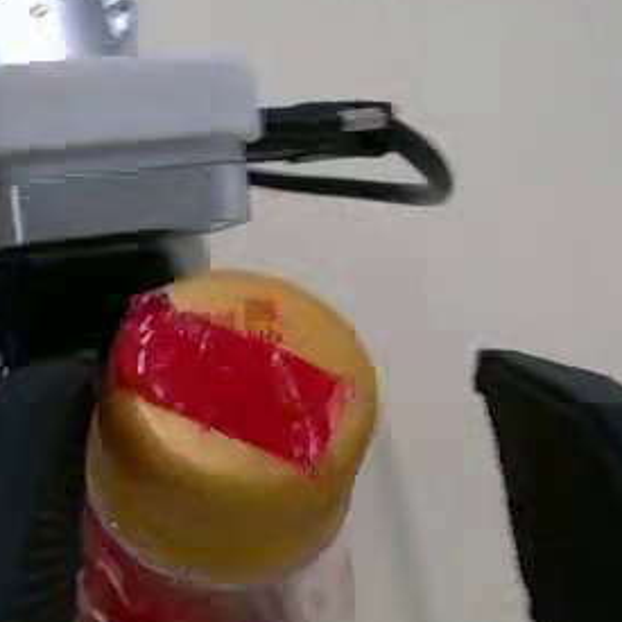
Point to the yellow-and-red cap, then give the depth in cm. -> (x=234, y=396), 9.6 cm
